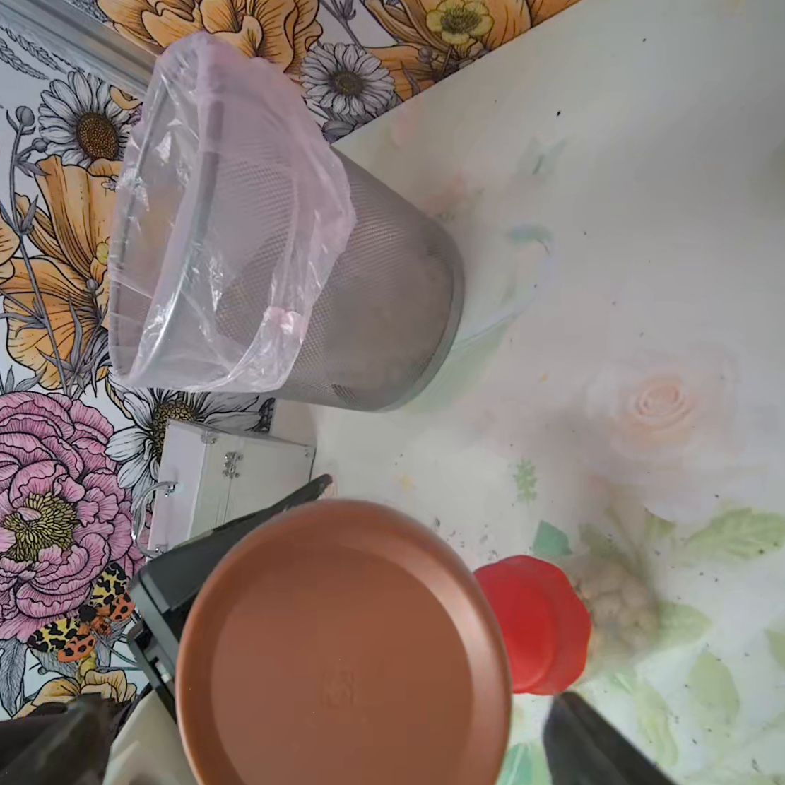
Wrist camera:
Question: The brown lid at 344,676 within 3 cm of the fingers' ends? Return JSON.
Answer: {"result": true}

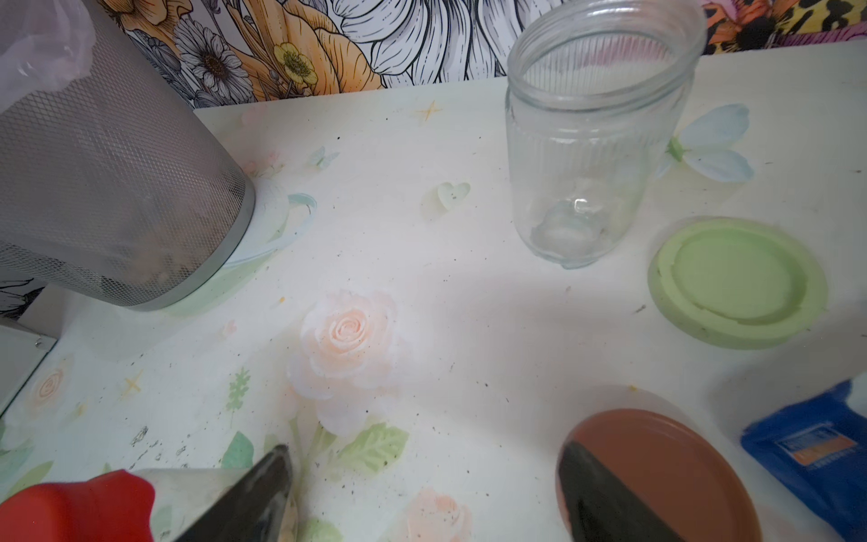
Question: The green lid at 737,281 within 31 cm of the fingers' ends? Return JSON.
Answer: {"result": true}

